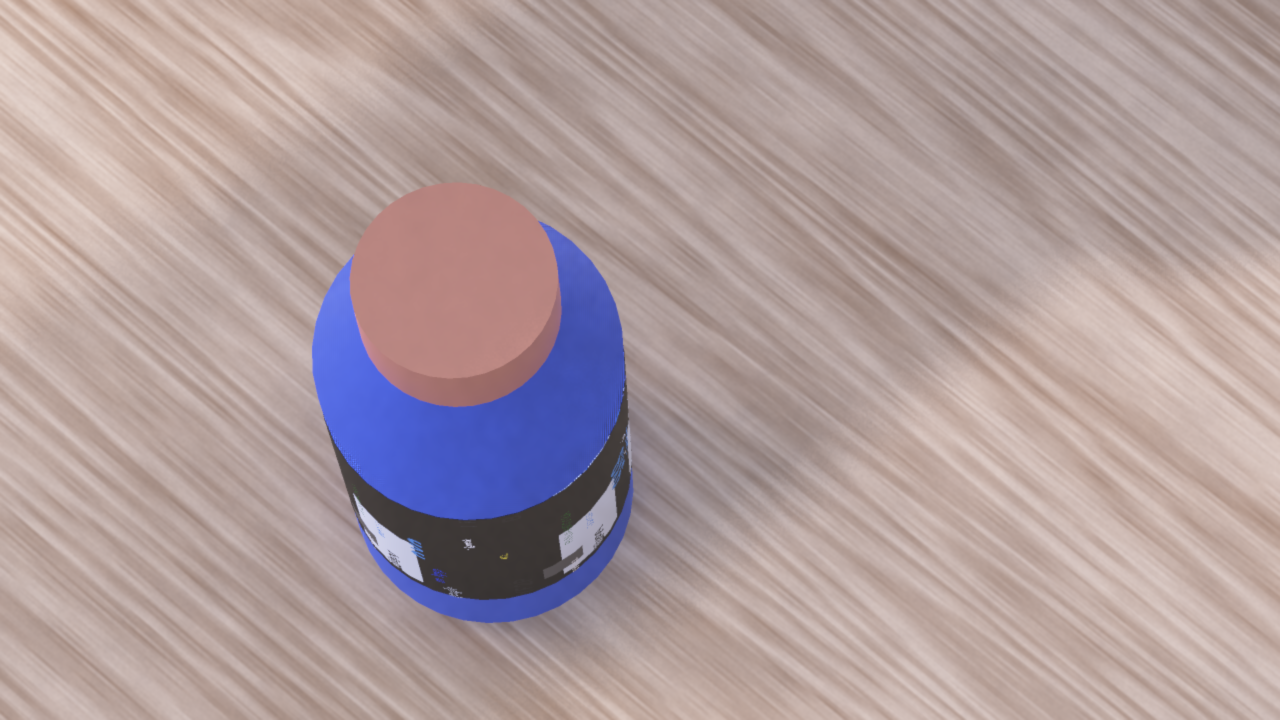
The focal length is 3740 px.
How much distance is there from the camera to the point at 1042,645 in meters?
0.624

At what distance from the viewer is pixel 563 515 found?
583 millimetres

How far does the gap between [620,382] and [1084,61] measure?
5.30 inches

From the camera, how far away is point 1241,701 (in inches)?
24.43

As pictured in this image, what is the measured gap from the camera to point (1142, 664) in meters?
0.623

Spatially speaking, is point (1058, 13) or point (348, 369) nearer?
point (348, 369)

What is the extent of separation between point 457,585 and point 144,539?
0.061 m

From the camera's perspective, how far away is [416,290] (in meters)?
0.537

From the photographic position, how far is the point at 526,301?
53.6 cm

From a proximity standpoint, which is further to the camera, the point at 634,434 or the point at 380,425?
the point at 634,434

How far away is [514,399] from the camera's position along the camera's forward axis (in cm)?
54.8

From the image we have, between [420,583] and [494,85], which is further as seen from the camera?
[494,85]

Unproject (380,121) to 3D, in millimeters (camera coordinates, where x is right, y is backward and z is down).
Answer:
(-46, -657, -42)

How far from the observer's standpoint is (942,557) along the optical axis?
2.065 feet

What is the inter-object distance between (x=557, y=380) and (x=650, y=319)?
3.69 inches

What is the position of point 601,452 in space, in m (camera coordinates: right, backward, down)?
(-0.006, -0.573, 0.014)

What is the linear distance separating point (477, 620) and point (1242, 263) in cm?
14.6
